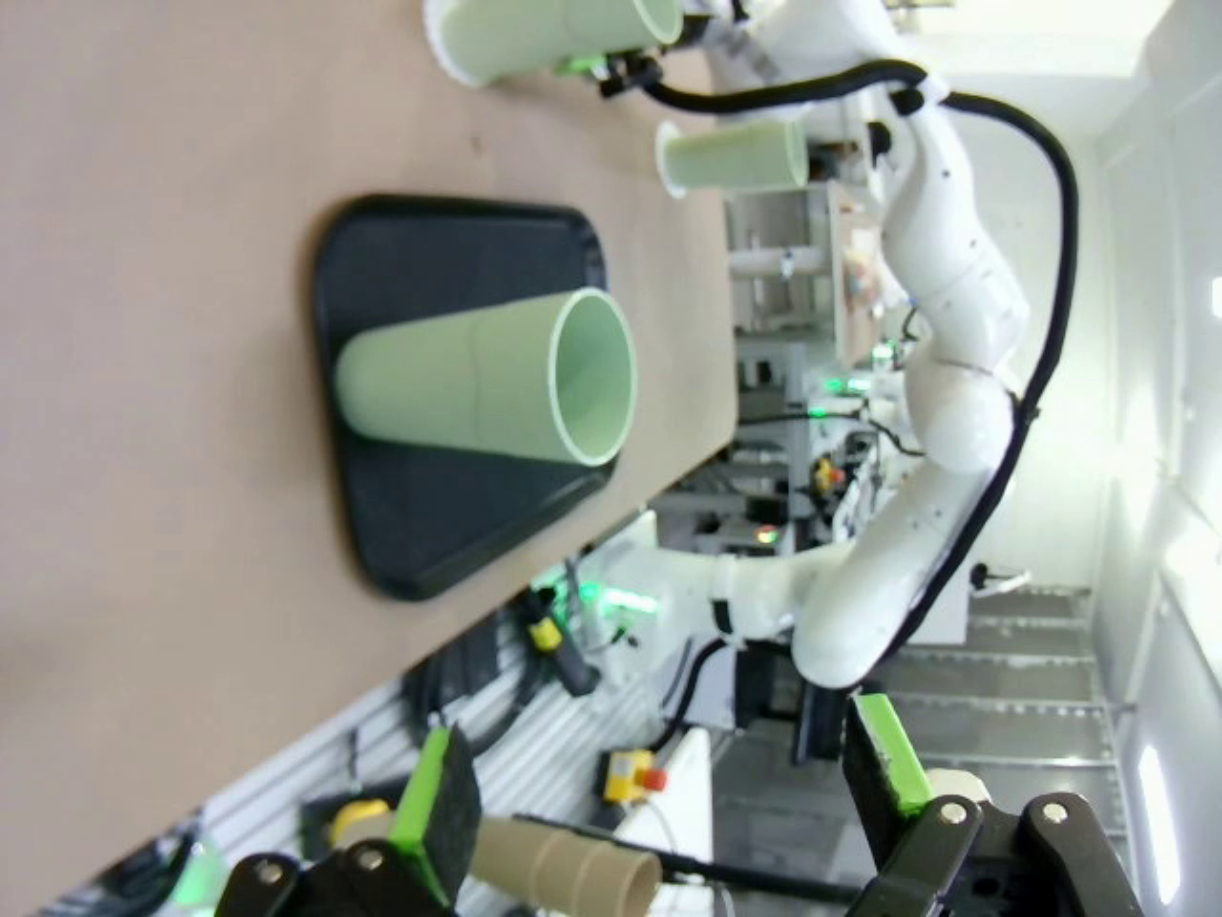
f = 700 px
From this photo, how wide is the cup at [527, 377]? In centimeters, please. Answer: Around 7.4cm.
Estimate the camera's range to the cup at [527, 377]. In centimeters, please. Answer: Around 30.7cm.
